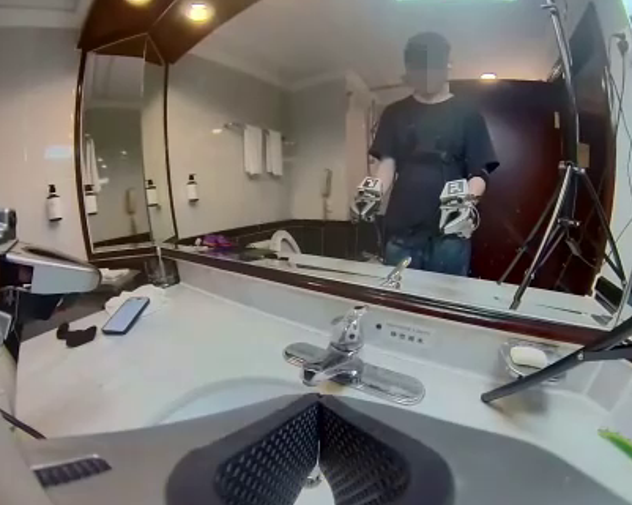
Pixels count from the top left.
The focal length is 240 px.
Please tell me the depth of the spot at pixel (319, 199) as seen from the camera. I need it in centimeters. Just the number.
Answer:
209.2
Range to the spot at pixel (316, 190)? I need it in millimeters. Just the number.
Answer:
2080
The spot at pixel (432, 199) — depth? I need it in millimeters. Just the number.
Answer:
938
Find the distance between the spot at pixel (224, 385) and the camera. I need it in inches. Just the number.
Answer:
14.5
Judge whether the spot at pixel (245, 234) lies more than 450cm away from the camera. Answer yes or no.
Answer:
No.
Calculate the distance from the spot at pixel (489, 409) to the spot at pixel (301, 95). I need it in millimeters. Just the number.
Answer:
2386
